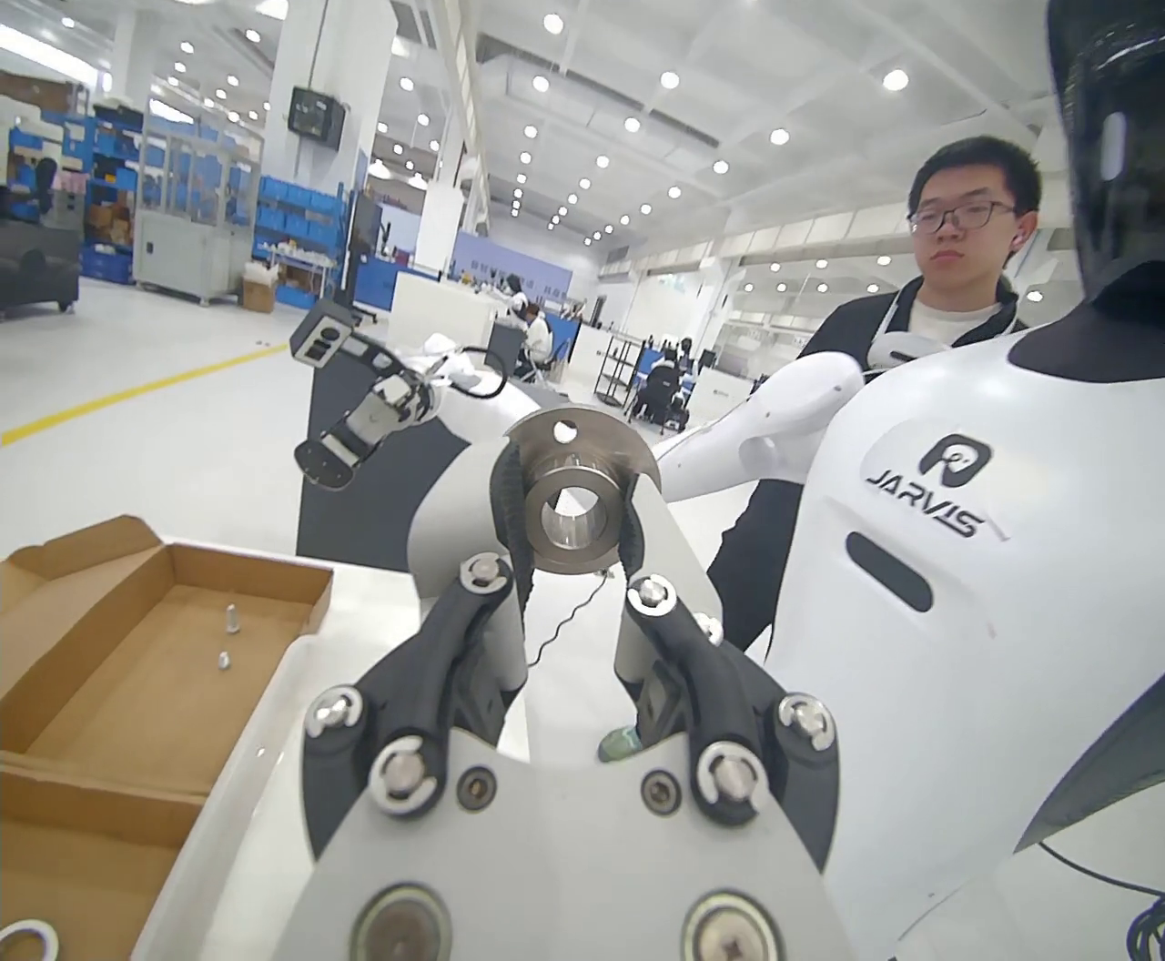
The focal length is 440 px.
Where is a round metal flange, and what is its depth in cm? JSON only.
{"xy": [584, 459], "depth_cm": 13.4}
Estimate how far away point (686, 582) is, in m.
0.095
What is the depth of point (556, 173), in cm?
709.9
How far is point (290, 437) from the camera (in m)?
2.667
